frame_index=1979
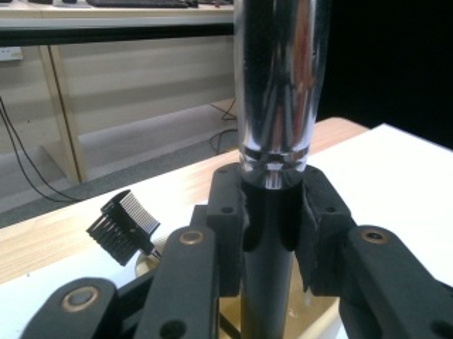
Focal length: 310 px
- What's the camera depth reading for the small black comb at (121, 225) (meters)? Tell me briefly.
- I'd say 0.13 m.
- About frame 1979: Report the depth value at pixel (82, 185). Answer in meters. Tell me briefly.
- Approximately 1.45 m.
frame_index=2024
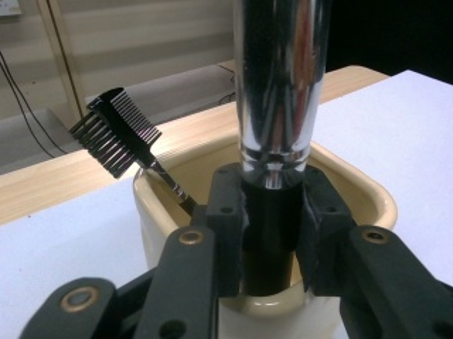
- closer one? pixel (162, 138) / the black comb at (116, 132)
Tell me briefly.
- The black comb at (116, 132) sits closer.
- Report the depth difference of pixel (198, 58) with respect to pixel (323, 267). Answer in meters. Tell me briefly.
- 1.52 m more distance.
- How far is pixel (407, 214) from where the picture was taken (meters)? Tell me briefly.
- Looks like 0.26 m.
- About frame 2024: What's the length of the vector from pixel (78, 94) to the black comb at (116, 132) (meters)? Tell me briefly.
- About 1.32 m apart.
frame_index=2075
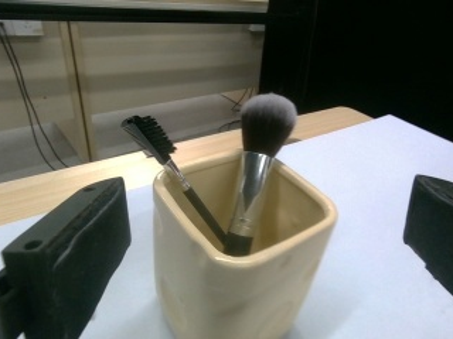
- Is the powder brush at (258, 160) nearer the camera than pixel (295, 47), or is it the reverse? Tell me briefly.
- Should be the powder brush at (258, 160).
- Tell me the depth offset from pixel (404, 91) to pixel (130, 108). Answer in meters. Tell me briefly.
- 0.42 m more distance.
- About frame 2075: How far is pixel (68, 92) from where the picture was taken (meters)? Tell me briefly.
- Somewhere near 1.24 m.
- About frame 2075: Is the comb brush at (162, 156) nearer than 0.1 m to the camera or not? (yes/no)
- No.
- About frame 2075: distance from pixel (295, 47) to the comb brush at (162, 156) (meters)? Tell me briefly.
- Just about 1.33 m.
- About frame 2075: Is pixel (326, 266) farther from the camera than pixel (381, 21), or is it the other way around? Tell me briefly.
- Pixel (381, 21) is more distant.
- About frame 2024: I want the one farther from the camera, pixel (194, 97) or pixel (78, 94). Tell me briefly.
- Pixel (194, 97) sits farther back.
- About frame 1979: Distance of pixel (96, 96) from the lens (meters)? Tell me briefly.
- That's 1.30 m.
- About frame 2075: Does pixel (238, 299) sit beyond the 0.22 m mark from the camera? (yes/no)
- No.
